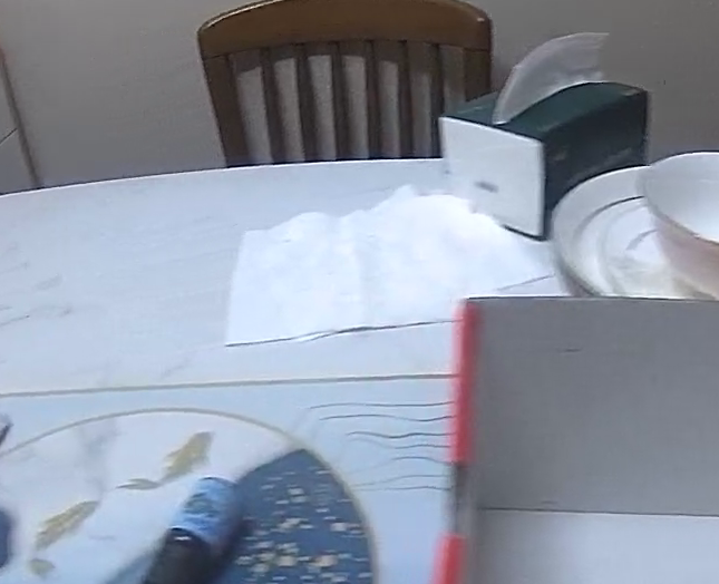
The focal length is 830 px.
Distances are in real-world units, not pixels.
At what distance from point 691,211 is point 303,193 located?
31.5 cm

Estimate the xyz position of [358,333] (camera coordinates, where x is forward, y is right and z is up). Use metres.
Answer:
(0.479, -0.001, -0.024)

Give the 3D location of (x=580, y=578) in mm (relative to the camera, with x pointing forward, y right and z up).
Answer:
(312, 90, -113)

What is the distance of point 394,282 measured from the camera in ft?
1.699

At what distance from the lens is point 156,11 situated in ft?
4.121

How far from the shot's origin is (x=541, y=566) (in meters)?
0.320

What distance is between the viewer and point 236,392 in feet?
1.450

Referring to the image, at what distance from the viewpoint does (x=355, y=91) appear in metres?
1.298

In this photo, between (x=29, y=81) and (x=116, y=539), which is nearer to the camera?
(x=116, y=539)

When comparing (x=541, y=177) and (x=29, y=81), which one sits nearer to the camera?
(x=541, y=177)

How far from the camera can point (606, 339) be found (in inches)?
11.71

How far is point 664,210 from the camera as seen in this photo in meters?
0.428

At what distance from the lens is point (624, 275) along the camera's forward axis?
0.440 meters

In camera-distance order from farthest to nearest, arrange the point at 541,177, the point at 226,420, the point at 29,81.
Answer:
the point at 29,81, the point at 541,177, the point at 226,420

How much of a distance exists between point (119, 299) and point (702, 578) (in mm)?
401

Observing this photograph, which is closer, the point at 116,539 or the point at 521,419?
the point at 521,419

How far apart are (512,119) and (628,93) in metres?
0.111

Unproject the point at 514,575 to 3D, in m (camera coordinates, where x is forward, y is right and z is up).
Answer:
(0.316, 0.063, -0.112)

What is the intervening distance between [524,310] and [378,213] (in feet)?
1.011

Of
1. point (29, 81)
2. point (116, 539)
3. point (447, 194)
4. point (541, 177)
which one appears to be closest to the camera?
point (116, 539)

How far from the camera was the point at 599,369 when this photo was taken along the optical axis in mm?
304

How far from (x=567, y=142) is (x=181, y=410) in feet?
1.000

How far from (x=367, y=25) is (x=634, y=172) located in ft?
2.548
